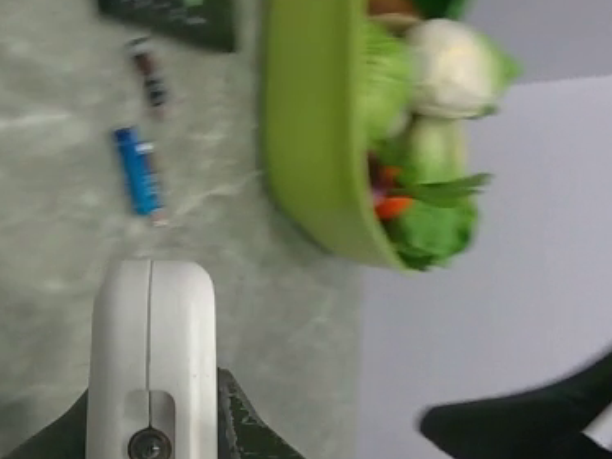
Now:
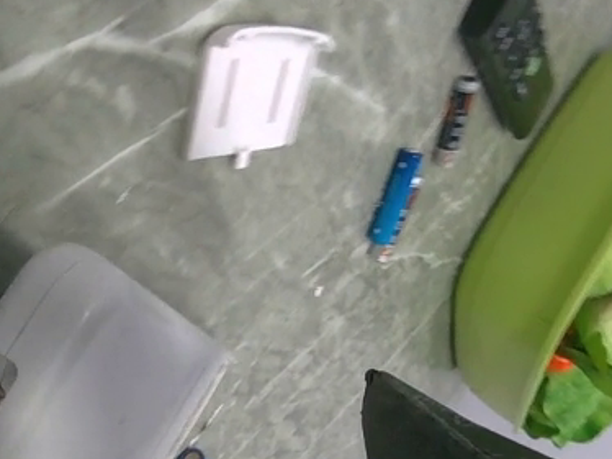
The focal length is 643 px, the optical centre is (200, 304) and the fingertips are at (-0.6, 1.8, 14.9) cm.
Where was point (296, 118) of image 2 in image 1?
out of view
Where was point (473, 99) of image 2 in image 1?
[153, 54]
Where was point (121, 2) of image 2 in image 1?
out of view
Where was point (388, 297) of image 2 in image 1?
[202, 243]
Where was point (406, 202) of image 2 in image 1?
[146, 169]
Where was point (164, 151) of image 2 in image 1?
out of view
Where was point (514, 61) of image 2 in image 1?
[166, 6]
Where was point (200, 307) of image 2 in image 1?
out of view
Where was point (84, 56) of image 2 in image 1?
out of view
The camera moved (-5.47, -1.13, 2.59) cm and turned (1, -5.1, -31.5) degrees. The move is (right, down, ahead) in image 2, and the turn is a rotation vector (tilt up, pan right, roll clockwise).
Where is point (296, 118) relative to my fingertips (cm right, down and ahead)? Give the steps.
Same point in image 1: out of view, so can't triangulate
Depth by eye ≈ 19.6 cm
Right of the camera = (x − centre x) × depth / focal length = (296 − 200) × 19.6 / 643 = 2.9 cm
Down from the camera = (y − centre y) × depth / focal length = (118 − 304) × 19.6 / 643 = -5.7 cm
Offset = (right, down, depth) − fingertips = (2.9, -5.7, 19.6) − (-0.6, 1.8, 14.9) = (3.5, -7.5, 4.7) cm
Between the fingers? no
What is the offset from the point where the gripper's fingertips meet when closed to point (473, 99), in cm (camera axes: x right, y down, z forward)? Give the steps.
Same point in image 1: (153, 54)
Lens distortion: small
Without the rotation = (153, 54) rotated by (-1, 5.1, 31.5) degrees = (342, 92)
Shift in x = 342 − 473 = -131 px
Pixels from centre = 342 − 200 = 142 px
Depth = (focal length × move right − pixels from centre × move ahead) / shift = (643 × (-5.47) − 142 × 2.59) / (-131) = (-3517.21 − 367.78) / (-131) = -3884.99 / (-131) = 29.7 cm
Right of the camera = (x − centre x) × depth / focal length = (473 − 200) × 29.7 / 643 = 12.6 cm
Down from the camera = (y − centre y) × depth / focal length = (99 − 304) × 29.7 / 643 = -9.5 cm
Offset = (right, down, depth) − fingertips = (12.6, -9.5, 29.7) − (-0.6, 1.8, 14.9) = (13.2, -11.3, 14.8) cm
Between the fingers? no
